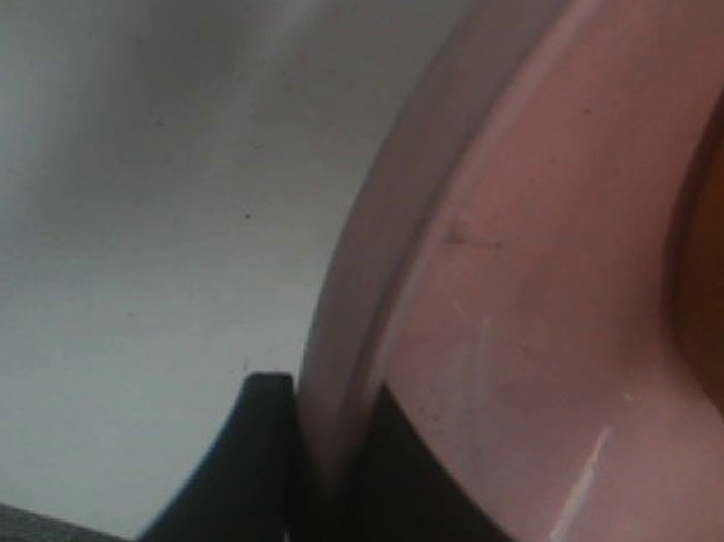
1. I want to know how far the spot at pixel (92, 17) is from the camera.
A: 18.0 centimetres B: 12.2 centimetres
A: 18.0 centimetres
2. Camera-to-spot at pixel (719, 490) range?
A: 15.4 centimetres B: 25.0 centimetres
A: 15.4 centimetres
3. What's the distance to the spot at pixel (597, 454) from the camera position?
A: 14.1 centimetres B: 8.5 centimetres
A: 14.1 centimetres
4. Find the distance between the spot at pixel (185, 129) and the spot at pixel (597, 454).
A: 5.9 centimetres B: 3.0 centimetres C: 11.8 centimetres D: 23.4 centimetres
C: 11.8 centimetres
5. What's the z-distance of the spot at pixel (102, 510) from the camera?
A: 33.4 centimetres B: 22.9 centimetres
B: 22.9 centimetres
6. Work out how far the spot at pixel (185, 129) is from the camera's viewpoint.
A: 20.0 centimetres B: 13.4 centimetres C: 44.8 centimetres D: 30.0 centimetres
A: 20.0 centimetres
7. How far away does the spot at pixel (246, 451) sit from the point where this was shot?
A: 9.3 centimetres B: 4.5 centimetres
A: 9.3 centimetres
